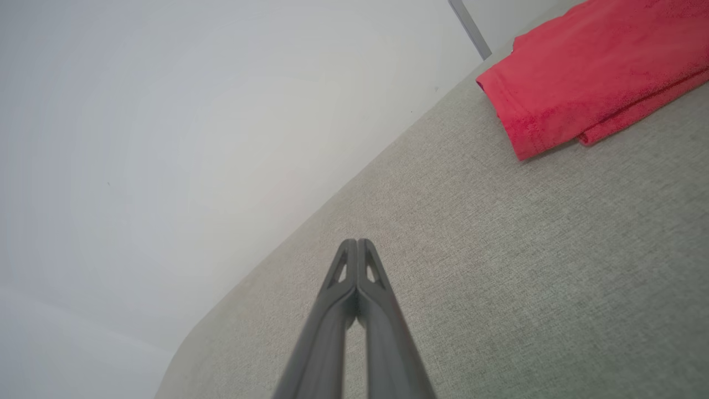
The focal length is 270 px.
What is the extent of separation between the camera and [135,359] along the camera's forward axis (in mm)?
900

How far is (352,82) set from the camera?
539 mm

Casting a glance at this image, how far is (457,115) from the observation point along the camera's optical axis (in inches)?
12.44

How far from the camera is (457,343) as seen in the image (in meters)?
0.164

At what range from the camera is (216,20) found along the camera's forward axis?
0.453 metres

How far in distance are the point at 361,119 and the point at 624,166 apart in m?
0.468

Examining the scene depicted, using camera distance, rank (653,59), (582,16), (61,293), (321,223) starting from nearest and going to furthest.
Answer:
(653,59), (582,16), (321,223), (61,293)

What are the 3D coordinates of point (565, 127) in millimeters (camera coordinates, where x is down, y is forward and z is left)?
(-48, 178, -141)

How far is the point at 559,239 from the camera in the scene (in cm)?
15.6

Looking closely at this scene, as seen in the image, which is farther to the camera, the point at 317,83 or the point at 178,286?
the point at 178,286

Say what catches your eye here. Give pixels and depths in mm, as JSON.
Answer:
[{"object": "garment", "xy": [581, 71], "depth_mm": 187}]

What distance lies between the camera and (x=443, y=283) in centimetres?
19.4

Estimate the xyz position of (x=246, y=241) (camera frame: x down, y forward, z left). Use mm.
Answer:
(111, 699, 274)

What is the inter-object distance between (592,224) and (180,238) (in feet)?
2.558

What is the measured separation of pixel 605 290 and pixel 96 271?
101.4cm

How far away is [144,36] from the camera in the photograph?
45.0cm

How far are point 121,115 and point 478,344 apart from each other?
682 millimetres

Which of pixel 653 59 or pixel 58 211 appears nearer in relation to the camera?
pixel 653 59
